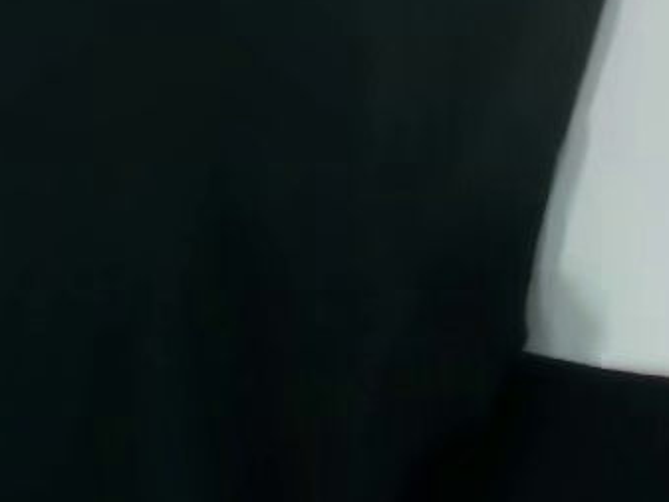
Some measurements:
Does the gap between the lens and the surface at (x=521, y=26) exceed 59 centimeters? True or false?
false
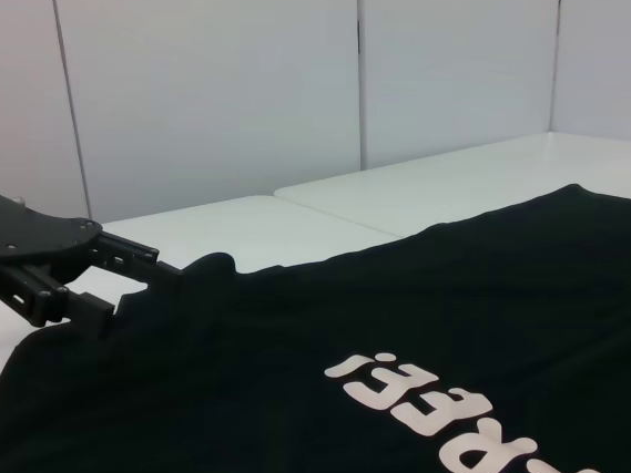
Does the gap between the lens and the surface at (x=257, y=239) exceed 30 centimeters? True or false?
true
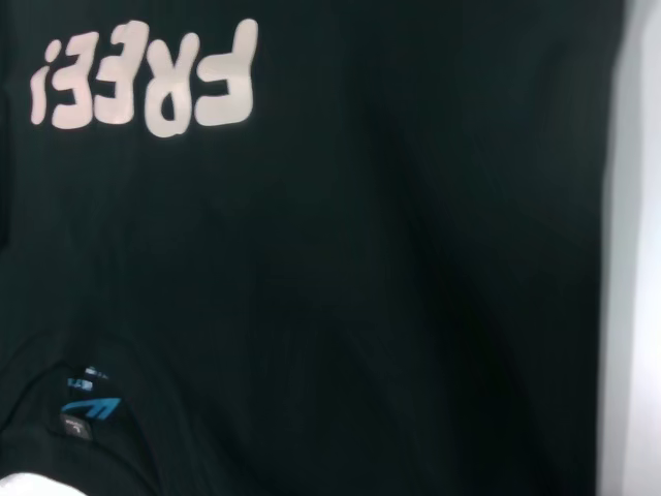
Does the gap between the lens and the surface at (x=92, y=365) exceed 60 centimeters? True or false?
false
